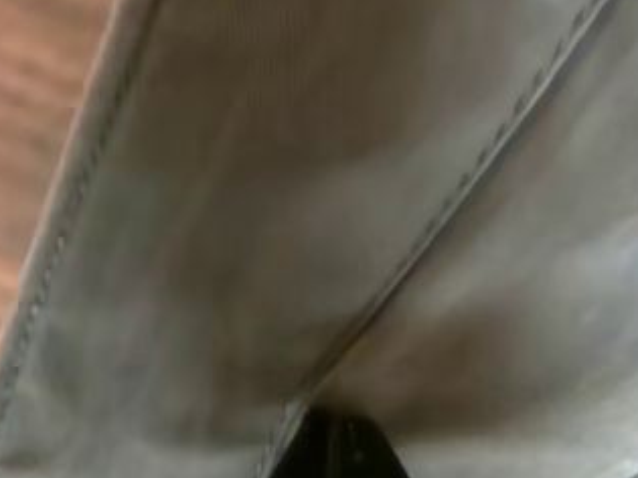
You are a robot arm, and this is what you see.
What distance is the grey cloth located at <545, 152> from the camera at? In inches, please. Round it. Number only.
3

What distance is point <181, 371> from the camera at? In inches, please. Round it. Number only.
4

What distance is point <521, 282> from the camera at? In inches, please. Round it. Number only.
4

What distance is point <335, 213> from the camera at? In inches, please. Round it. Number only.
4

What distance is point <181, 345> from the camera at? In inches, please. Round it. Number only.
4

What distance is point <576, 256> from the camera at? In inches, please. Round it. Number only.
4

